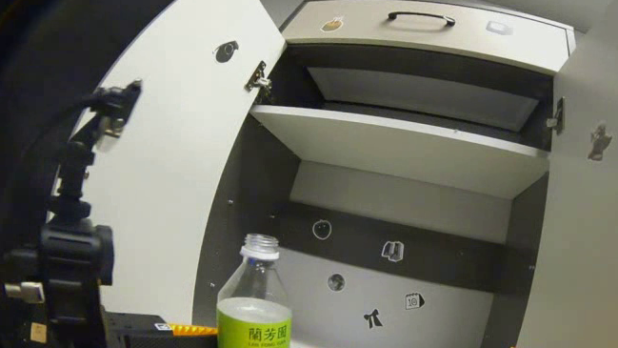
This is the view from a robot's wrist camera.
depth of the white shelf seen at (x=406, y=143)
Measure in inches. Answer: 17.5 in
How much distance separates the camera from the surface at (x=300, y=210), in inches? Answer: 25.9 in
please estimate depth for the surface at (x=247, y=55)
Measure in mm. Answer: 443 mm
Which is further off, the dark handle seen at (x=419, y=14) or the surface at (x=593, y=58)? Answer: the dark handle seen at (x=419, y=14)
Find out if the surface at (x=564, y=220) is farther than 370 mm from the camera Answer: no
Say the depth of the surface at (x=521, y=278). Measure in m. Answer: 0.329 m
